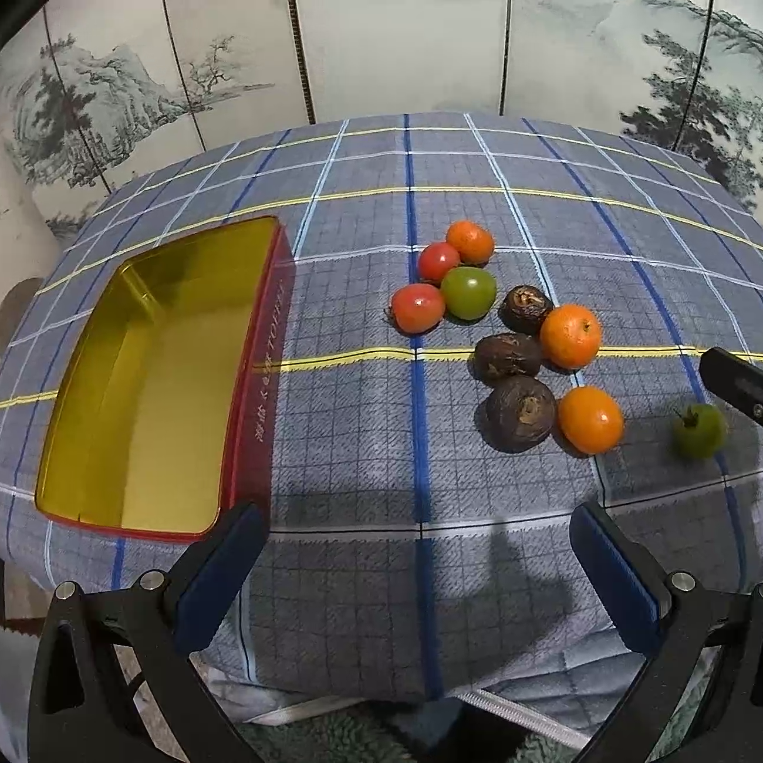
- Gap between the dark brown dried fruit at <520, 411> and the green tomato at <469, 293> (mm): 62
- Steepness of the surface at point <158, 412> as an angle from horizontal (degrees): 0
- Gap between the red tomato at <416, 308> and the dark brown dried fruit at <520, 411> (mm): 65
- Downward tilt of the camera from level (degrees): 58
